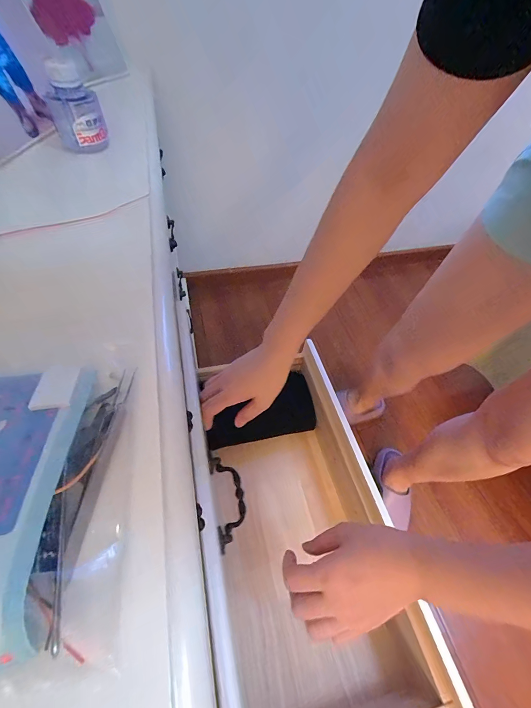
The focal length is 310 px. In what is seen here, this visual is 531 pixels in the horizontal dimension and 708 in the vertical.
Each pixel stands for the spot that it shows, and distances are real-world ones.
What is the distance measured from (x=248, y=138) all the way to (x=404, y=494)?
0.88m

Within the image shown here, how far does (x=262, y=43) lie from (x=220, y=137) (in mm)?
150

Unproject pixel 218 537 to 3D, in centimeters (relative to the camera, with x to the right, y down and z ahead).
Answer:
(-5.3, 20.7, 34.8)

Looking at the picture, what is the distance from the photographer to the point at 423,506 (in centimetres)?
80.8

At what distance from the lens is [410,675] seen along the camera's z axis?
422 mm

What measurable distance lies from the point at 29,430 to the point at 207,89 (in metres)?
0.54

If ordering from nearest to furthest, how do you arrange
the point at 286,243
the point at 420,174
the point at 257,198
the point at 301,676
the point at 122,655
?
the point at 122,655, the point at 420,174, the point at 301,676, the point at 257,198, the point at 286,243

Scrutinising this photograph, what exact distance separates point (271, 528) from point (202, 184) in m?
0.72

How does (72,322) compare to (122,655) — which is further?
(72,322)

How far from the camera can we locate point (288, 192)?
0.88m

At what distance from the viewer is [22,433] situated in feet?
0.52

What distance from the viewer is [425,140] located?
0.856 ft

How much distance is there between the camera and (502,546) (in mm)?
239

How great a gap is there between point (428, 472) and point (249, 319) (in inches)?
30.61

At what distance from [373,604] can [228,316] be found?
3.251ft

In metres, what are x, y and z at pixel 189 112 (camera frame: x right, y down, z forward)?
(-0.122, -0.388, 0.495)

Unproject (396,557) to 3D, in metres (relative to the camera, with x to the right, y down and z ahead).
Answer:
(0.111, 0.173, 0.262)

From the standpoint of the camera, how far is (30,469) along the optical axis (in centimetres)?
14.4

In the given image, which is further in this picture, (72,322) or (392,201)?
(72,322)

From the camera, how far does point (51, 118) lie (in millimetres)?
397

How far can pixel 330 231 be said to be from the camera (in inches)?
12.94

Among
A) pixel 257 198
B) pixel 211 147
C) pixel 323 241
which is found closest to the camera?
pixel 323 241

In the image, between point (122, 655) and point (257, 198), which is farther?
point (257, 198)
